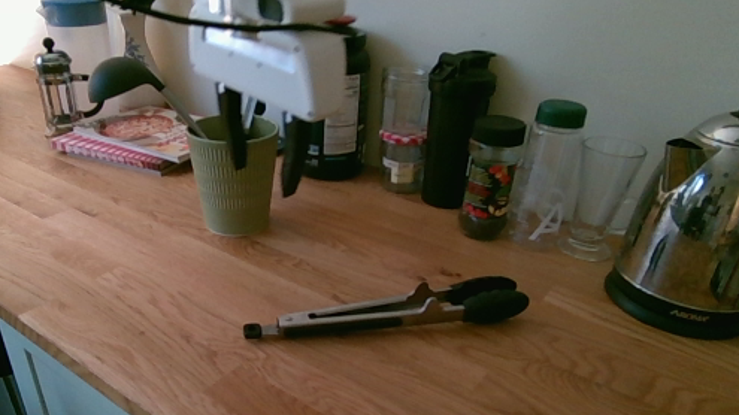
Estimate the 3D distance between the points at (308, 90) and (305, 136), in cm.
7.6
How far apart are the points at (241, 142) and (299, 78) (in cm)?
15.8
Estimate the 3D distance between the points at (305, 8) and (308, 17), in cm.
0.8
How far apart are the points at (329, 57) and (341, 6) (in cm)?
4.3
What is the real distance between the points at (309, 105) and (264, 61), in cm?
6.8
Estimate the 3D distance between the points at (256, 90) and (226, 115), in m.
0.08
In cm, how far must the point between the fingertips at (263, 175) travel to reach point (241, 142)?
4.7
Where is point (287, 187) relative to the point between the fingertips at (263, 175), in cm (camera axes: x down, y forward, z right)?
1.8, -3.7, 2.6
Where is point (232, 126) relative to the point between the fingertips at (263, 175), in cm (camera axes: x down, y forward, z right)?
-5.2, -0.7, -3.4
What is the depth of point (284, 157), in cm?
58.0
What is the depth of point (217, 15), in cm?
56.6
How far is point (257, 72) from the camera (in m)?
0.55
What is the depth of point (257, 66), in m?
0.55
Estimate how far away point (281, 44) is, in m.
0.51
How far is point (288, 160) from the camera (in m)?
0.58
